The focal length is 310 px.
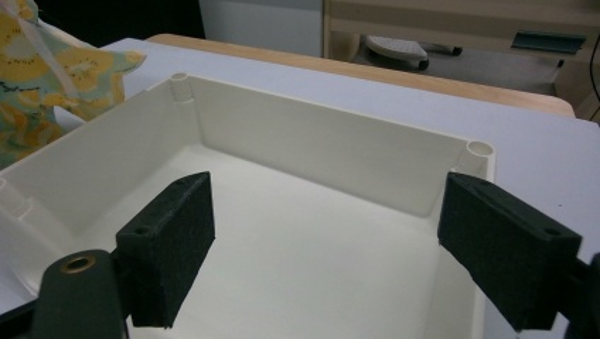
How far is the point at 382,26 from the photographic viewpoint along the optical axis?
4.491ft

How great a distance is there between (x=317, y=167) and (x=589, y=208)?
0.244 m

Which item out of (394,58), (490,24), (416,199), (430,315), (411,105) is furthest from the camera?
(394,58)

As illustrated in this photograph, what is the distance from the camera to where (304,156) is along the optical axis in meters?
0.294

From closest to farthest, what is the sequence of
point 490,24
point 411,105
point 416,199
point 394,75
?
point 416,199 → point 411,105 → point 394,75 → point 490,24

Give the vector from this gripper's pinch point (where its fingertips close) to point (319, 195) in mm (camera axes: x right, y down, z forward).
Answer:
(10, 16, 177)

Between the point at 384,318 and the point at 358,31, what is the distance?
1.459 meters

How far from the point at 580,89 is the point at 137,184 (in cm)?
172.8

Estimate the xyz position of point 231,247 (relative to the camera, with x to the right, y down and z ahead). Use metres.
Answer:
(-0.054, 0.063, 0.247)

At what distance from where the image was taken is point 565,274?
0.215 ft

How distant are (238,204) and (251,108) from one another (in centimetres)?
9.2

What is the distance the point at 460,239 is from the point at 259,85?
408 millimetres

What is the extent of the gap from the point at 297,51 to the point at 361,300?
5.096 feet

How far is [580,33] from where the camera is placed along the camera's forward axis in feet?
3.550

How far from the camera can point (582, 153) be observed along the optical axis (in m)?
0.326

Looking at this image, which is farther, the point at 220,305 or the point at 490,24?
the point at 490,24

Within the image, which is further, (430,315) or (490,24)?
(490,24)

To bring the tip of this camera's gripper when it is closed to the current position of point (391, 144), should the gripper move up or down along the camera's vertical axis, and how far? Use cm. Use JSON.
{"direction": "up", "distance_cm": 2.9}

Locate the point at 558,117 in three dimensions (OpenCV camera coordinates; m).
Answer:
(0.324, -0.065, 0.380)

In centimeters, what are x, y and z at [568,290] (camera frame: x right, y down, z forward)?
(5.8, 2.6, 6.5)

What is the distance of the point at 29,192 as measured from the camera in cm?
21.9

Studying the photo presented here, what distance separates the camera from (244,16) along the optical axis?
1601 mm

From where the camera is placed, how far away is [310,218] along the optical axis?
26.9cm

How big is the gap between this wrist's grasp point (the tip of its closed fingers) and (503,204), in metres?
0.055

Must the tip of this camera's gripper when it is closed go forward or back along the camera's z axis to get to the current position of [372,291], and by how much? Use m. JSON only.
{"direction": "forward", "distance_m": 0.104}

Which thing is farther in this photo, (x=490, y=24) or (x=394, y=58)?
(x=394, y=58)

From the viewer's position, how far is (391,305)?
0.208m
